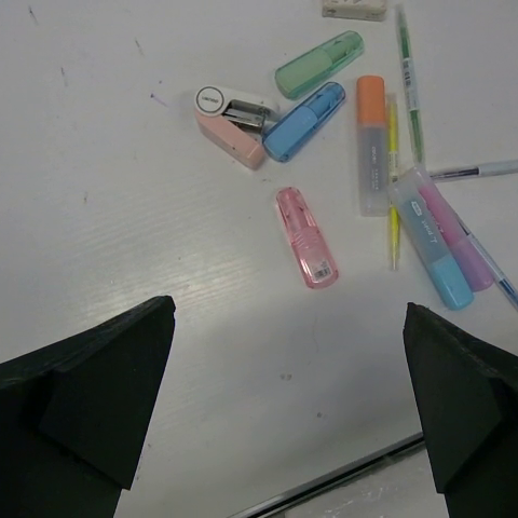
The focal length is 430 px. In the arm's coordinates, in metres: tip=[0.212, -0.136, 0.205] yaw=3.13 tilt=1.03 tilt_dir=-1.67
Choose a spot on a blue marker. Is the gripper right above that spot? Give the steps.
Blue marker: pixel (303, 122)
Spot straight below the gripper: (262, 317)
Offset right in the image ≈ 0.029 m
Offset up in the image ≈ 0.157 m
Image right, in the arm's axes = (cos(yaw), sin(yaw)) = (cos(3.13), sin(3.13)) = (-1.000, 0.012)
Image up, in the arm's axes = (-sin(yaw), cos(yaw)) = (-0.012, -1.000)
Move = offset right × image right + offset up × image up = 0.029 × (-1.000, 0.012) + 0.157 × (-0.012, -1.000) = (-0.031, -0.157) m
Goal = tip + move = (0.212, -0.136) + (-0.031, -0.157) = (0.181, -0.293) m
Distance to move = √((-0.031)² + (-0.157)²) = 0.160 m
Lined up (within 0.02 m)? 0.160 ≥ 0.02, so no
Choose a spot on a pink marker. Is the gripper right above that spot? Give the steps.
Pink marker: pixel (308, 236)
Spot straight below the gripper: (262, 317)
Offset right in the image ≈ 0.033 m
Offset up in the image ≈ 0.064 m
Image right, in the arm's axes = (cos(yaw), sin(yaw)) = (cos(3.13), sin(3.13)) = (-1.000, 0.012)
Image up, in the arm's axes = (-sin(yaw), cos(yaw)) = (-0.012, -1.000)
Move = offset right × image right + offset up × image up = 0.033 × (-1.000, 0.012) + 0.064 × (-0.012, -1.000) = (-0.034, -0.064) m
Goal = tip + move = (0.212, -0.136) + (-0.034, -0.064) = (0.178, -0.200) m
Distance to move = √((-0.034)² + (-0.064)²) = 0.072 m
Lined up (within 0.02 m)? 0.072 ≥ 0.02, so no
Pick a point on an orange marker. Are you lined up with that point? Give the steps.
Orange marker: pixel (371, 146)
Spot straight below the gripper: (262, 317)
Offset right in the image ≈ 0.085 m
Offset up in the image ≈ 0.140 m
Image right, in the arm's axes = (cos(yaw), sin(yaw)) = (cos(3.13), sin(3.13)) = (-1.000, 0.012)
Image up, in the arm's axes = (-sin(yaw), cos(yaw)) = (-0.012, -1.000)
Move = offset right × image right + offset up × image up = 0.085 × (-1.000, 0.012) + 0.140 × (-0.012, -1.000) = (-0.087, -0.139) m
Goal = tip + move = (0.212, -0.136) + (-0.087, -0.139) = (0.125, -0.275) m
Distance to move = √((-0.087)² + (-0.139)²) = 0.164 m
Lined up (within 0.02 m)? 0.164 ≥ 0.02, so no
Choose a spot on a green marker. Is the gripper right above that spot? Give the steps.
Green marker: pixel (319, 65)
Spot straight below the gripper: (262, 317)
Offset right in the image ≈ 0.043 m
Offset up in the image ≈ 0.210 m
Image right, in the arm's axes = (cos(yaw), sin(yaw)) = (cos(3.13), sin(3.13)) = (-1.000, 0.012)
Image up, in the arm's axes = (-sin(yaw), cos(yaw)) = (-0.012, -1.000)
Move = offset right × image right + offset up × image up = 0.043 × (-1.000, 0.012) + 0.210 × (-0.012, -1.000) = (-0.046, -0.209) m
Goal = tip + move = (0.212, -0.136) + (-0.046, -0.209) = (0.166, -0.345) m
Distance to move = √((-0.046)² + (-0.209)²) = 0.214 m
Lined up (within 0.02 m)? 0.214 ≥ 0.02, so no
